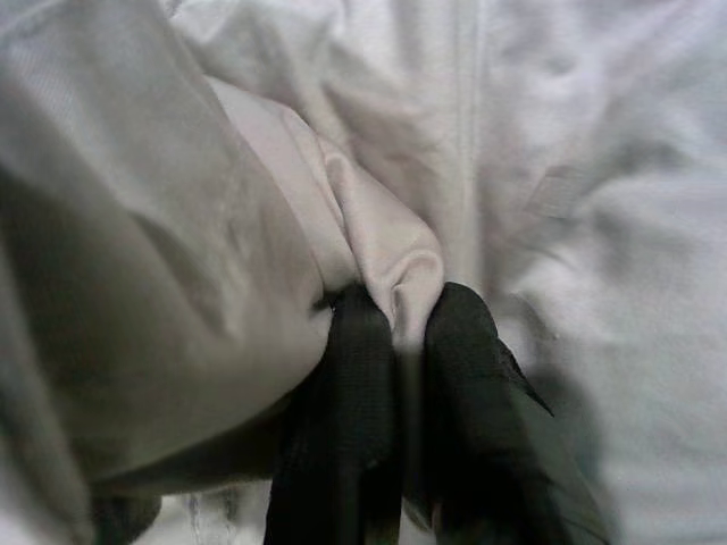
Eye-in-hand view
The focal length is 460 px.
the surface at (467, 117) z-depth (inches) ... 3.8
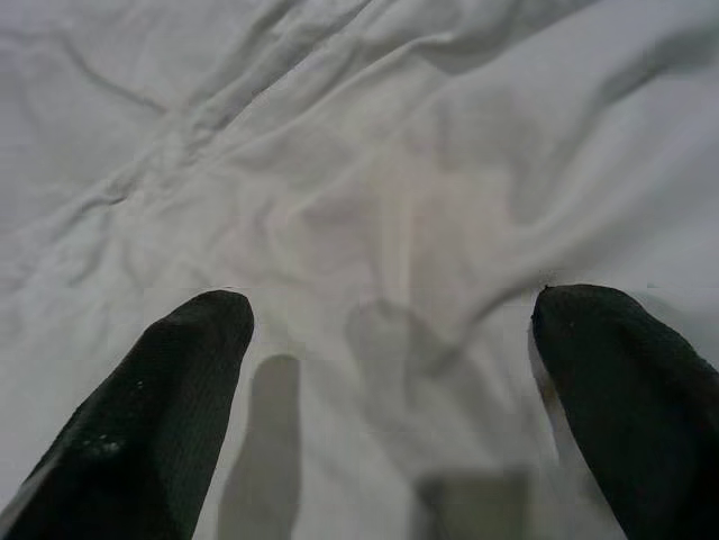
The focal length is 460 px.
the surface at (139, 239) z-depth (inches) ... 7.5
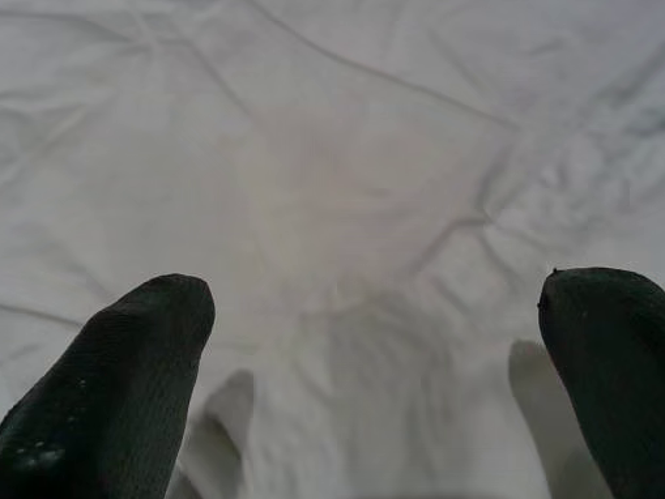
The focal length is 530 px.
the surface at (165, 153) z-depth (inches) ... 8.4
